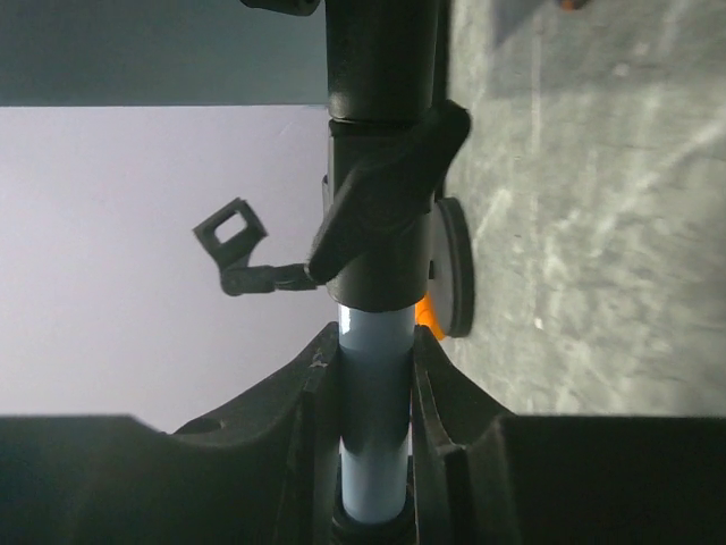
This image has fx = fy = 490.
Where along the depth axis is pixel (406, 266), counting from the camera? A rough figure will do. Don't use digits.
One hundred eight millimetres
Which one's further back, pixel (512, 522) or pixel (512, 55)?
Pixel (512, 55)
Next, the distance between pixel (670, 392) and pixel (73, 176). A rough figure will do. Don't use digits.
Eight hundred eleven millimetres
